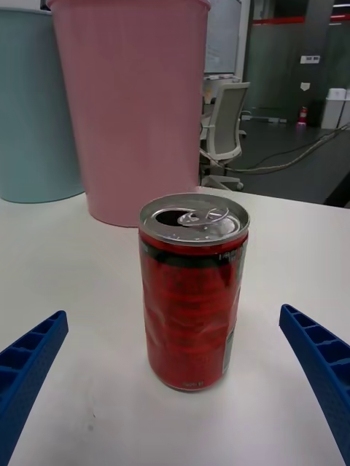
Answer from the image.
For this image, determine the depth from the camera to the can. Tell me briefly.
The can sits about 4.9 inches away.
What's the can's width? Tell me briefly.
About 1.9 inches, judging by the image.
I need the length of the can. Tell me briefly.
My estimate is 4.4 inches.
